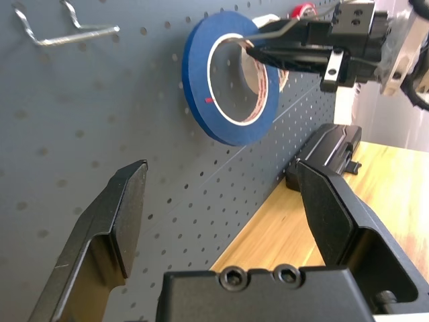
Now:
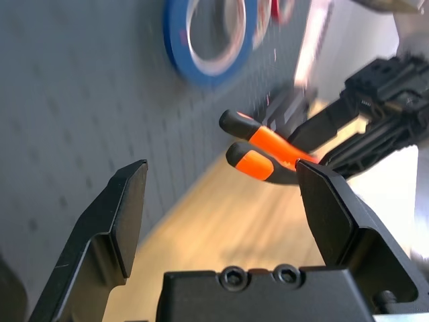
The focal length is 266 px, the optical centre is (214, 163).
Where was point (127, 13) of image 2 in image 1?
[135, 82]
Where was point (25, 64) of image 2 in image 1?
[34, 143]
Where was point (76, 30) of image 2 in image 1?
[84, 105]
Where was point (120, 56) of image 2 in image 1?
[131, 122]
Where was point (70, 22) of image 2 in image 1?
[77, 99]
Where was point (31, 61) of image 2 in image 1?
[39, 139]
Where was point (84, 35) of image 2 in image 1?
[93, 108]
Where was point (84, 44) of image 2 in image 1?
[93, 116]
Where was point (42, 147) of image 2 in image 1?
[52, 219]
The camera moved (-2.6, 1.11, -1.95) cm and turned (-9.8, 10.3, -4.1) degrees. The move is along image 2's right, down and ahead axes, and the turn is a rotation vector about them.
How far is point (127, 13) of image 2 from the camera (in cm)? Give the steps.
In image 1: (135, 82)
Lens distortion: small
With the camera's turn undone = (135, 82) rotated by (9.8, -10.3, 4.1) degrees = (80, 12)
Disparity in x = 80 - 127 = -47 px
Pixels from centre = 80 - 214 = -134 px
Depth = (focal length * move right - pixels from centre * move ahead) / disparity = (266 * (-2.6) - (-134) * (-1.95)) / (-47) = (-691.6 - 261.3) / (-47) = -952.9 / (-47) = 20.3 cm
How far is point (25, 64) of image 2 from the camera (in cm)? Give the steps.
In image 1: (34, 143)
Lens distortion: small
With the camera's turn undone = (34, 143) rotated by (9.8, -10.3, 4.1) degrees = (-51, 71)
Disparity in x = -51 - 25 = -76 px
Pixels from centre = -51 - 214 = -265 px
Depth = (focal length * move right - pixels from centre * move ahead) / disparity = (266 * (-2.6) - (-265) * (-1.95)) / (-76) = (-691.6 - 516.75) / (-76) = -1208.35 / (-76) = 15.9 cm
